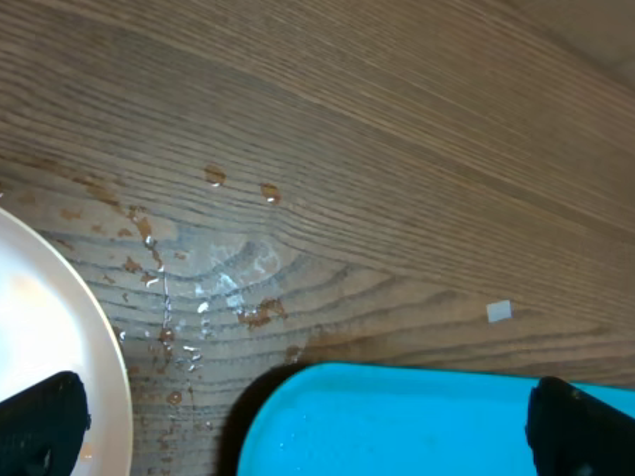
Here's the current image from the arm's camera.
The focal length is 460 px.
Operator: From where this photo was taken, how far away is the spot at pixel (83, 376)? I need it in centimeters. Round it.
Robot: 17
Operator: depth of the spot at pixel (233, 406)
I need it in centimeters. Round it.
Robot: 21
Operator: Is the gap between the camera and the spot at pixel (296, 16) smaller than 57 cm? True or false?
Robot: true
